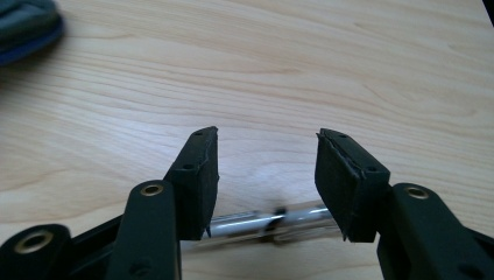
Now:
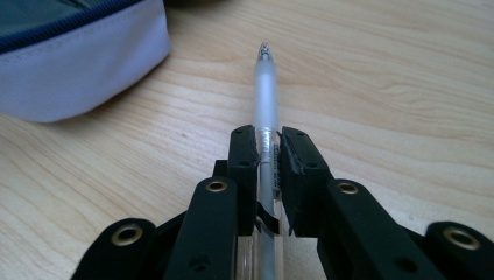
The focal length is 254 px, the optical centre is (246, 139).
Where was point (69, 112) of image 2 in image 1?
out of view
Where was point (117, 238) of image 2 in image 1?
on the gripper
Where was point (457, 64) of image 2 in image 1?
[331, 116]
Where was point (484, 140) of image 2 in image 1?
hidden
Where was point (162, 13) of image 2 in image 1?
out of view
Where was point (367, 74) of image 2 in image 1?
[228, 157]
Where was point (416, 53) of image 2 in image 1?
[287, 109]
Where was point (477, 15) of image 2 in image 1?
[348, 41]
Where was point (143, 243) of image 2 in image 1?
on the gripper
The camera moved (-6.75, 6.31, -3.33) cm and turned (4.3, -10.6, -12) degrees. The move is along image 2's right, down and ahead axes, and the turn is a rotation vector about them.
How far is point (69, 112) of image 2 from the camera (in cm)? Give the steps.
In image 1: out of view, so can't triangulate
Depth by eye ≈ 11.8 cm
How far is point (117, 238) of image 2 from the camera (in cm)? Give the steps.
In image 1: it moves with the camera, so can't triangulate
Depth by eye ≈ 5.6 cm
